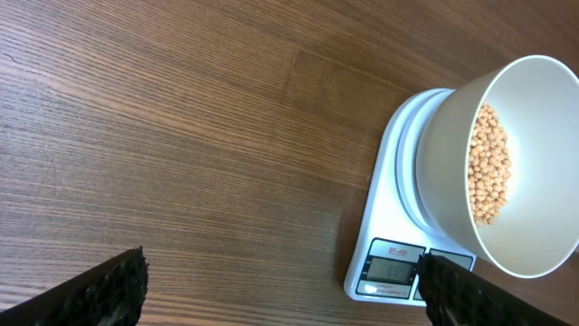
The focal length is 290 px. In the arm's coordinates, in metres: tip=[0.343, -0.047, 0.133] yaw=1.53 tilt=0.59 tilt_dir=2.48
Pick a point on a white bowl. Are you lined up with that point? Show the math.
White bowl: at (529, 90)
Spot straight below the gripper: (221, 207)
Gap right in the image ≈ 0.252 m
Gap up in the image ≈ 0.103 m
Image right, in the arm's axes = (cos(yaw), sin(yaw)) = (cos(1.53), sin(1.53)) = (0.041, 0.999)
Image up, in the arm's axes = (-sin(yaw), cos(yaw)) = (-0.999, 0.041)
Move = gap right * image right + gap up * image up = 0.252 * (0.041, 0.999) + 0.103 * (-0.999, 0.041) = (-0.093, 0.256) m
Goal = tip + move = (0.343, -0.047) + (-0.093, 0.256) = (0.250, 0.209) m
Length of the move = sqrt((-0.093)^2 + 0.256^2) = 0.272 m
Lined up (within 0.02 m)? 0.272 >= 0.02, so no
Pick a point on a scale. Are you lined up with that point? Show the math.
Scale: at (401, 234)
Spot straight below the gripper: (221, 207)
Gap right in the image ≈ 0.160 m
Gap up in the image ≈ -0.027 m
Image right, in the arm's axes = (cos(yaw), sin(yaw)) = (cos(1.53), sin(1.53)) = (0.041, 0.999)
Image up, in the arm's axes = (-sin(yaw), cos(yaw)) = (-0.999, 0.041)
Move = gap right * image right + gap up * image up = 0.160 * (0.041, 0.999) + (-0.027) * (-0.999, 0.041) = (0.034, 0.159) m
Goal = tip + move = (0.343, -0.047) + (0.034, 0.159) = (0.377, 0.112) m
Length of the move = sqrt(0.034^2 + 0.159^2) = 0.163 m
Lined up (within 0.02 m)? 0.163 >= 0.02, so no
